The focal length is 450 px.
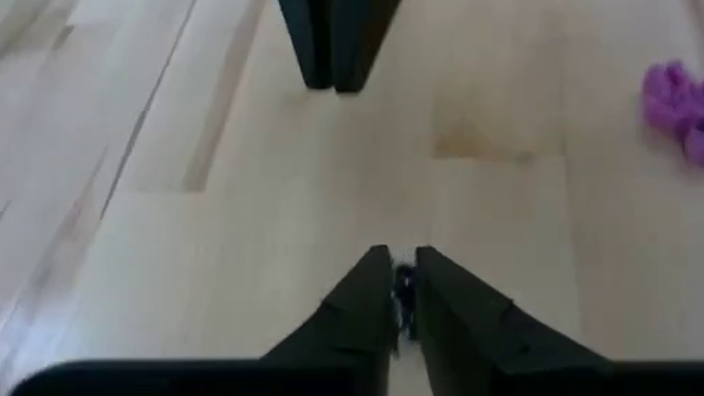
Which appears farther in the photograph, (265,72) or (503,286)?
(265,72)

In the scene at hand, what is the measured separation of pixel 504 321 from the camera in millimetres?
68

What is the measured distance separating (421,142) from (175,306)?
10.2 centimetres

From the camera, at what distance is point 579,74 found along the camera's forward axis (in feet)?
0.51

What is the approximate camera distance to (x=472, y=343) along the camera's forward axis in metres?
0.06

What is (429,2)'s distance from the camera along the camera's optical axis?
0.19m

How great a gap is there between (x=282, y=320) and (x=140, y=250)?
2.59 inches

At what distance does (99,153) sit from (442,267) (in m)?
0.17

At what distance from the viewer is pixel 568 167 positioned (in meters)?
0.14

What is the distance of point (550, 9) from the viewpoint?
0.17 m

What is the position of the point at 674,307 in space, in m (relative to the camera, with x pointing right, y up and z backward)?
(0.084, -0.029, -0.116)

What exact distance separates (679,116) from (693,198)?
25 mm

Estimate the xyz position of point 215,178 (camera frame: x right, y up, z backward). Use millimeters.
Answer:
(-53, 8, -177)

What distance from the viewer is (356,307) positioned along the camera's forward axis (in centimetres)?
7.3

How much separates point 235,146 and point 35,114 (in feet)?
0.40

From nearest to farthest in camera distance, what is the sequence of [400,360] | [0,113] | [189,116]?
[400,360] → [189,116] → [0,113]

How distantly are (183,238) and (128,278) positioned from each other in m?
0.02

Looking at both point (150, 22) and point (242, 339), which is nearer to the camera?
point (242, 339)

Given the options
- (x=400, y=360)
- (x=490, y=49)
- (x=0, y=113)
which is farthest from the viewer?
(x=0, y=113)

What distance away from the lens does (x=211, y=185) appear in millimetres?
176

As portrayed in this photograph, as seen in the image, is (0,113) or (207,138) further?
(0,113)

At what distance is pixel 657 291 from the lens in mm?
118

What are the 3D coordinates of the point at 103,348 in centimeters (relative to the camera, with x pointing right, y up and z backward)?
(-8.4, -5.1, -15.4)
